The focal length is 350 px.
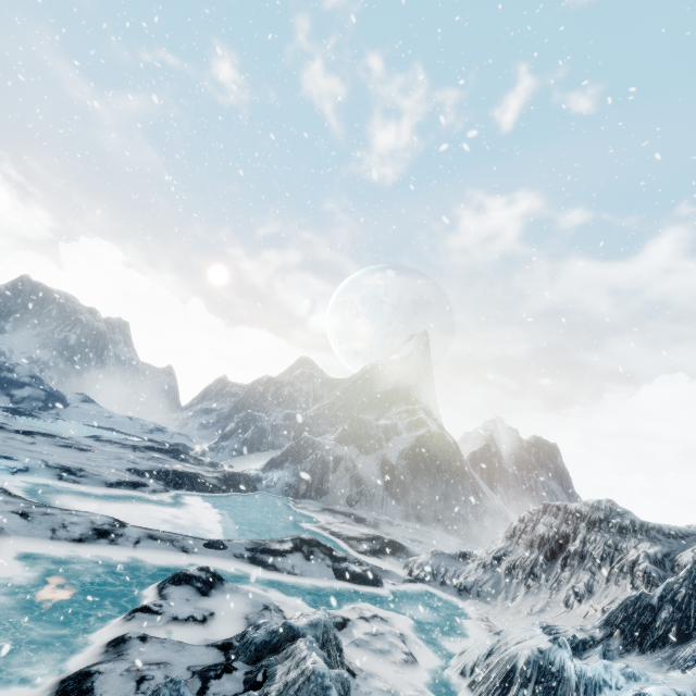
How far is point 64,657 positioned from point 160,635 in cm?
146

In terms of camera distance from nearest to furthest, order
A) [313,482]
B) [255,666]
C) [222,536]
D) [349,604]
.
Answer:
[255,666] → [349,604] → [222,536] → [313,482]

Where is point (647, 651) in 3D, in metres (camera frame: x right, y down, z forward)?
(7.32, 7.42, 8.50)

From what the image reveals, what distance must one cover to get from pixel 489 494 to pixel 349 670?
44.6 metres

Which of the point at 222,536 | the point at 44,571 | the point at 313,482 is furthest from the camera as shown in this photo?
the point at 313,482

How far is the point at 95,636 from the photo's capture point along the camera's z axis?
6285 mm

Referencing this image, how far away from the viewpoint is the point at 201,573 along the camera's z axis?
8930mm

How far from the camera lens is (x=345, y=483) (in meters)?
35.8

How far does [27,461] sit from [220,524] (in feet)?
31.0

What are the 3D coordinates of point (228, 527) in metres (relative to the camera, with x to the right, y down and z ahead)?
(-5.68, 8.59, 16.61)

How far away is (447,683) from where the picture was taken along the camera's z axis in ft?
26.1

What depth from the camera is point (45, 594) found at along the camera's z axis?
7.37m

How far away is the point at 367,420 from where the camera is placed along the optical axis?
4406cm

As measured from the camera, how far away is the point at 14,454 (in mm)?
17328

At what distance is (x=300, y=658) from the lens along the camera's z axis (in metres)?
4.98

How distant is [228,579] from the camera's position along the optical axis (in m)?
10.5

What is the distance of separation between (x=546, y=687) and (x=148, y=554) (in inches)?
408

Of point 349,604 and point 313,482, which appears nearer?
point 349,604

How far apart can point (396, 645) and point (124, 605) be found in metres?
6.35

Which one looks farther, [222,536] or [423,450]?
[423,450]

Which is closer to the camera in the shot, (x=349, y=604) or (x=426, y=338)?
(x=349, y=604)

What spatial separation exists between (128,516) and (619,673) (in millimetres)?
16288

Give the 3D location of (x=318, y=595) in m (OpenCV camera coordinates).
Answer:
(-0.95, 7.90, 11.11)
